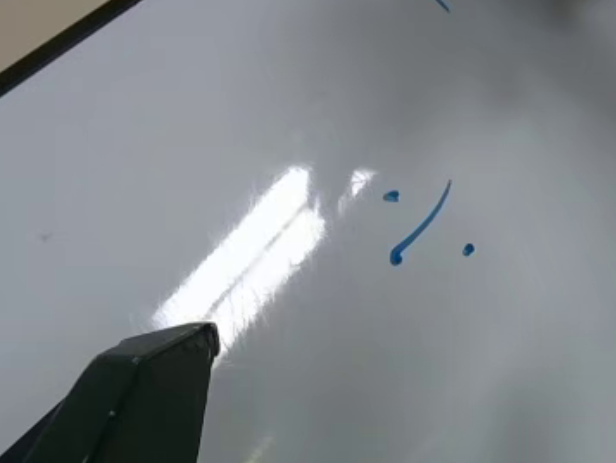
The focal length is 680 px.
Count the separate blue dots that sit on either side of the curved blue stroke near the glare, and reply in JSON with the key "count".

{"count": 2}

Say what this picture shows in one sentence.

A dark gripper finger reaches over a glossy whitish-grey surface with a few blue marks, including a curved stroke with a dot on each side.

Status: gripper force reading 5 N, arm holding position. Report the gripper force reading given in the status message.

5 N

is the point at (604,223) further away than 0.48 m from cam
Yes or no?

No

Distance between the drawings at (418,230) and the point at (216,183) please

Roughly 0.057 m

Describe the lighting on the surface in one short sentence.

A bright, streaky glare reflects off the glossy surface.

